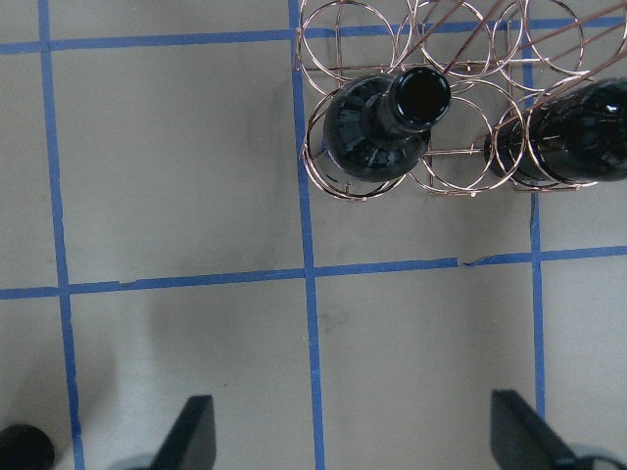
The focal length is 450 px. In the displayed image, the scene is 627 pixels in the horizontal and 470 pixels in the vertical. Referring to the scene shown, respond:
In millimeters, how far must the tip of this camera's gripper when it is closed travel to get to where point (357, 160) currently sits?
169

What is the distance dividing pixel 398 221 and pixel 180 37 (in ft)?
0.928

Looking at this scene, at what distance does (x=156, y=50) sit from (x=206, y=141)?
100mm

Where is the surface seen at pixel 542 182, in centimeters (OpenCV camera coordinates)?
(22.9, -5.1, 46.4)

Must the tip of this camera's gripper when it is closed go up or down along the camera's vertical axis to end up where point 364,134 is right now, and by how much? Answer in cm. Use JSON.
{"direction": "up", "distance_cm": 11.9}

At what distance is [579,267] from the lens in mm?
478

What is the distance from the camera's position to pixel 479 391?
47.9cm

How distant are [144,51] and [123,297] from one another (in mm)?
244

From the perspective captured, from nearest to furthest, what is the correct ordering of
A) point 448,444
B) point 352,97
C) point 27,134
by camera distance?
point 352,97, point 27,134, point 448,444

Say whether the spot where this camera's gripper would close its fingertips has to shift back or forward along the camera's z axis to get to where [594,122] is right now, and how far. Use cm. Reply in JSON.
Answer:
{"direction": "forward", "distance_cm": 13.6}

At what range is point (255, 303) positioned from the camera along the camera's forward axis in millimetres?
461

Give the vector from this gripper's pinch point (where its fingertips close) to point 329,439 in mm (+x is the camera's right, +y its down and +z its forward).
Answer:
(0, 156, 313)

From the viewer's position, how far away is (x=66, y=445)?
459mm

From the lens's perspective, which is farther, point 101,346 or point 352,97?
point 101,346

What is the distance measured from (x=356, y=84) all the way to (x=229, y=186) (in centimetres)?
20.5

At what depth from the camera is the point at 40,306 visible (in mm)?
450

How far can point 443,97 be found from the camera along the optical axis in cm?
20.3

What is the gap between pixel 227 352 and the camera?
1.517 feet

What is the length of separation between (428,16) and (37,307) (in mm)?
486

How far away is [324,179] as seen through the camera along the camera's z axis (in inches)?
17.98

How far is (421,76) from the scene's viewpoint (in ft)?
0.659

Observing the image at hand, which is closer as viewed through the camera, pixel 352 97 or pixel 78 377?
pixel 352 97

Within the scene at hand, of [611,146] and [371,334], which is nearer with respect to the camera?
[611,146]

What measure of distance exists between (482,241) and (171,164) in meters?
0.326

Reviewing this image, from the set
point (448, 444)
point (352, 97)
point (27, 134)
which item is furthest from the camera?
point (448, 444)

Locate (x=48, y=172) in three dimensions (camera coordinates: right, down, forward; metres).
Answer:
(-0.266, -0.059, 0.444)

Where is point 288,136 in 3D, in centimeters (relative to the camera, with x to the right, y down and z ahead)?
(-3.1, -9.6, 45.5)
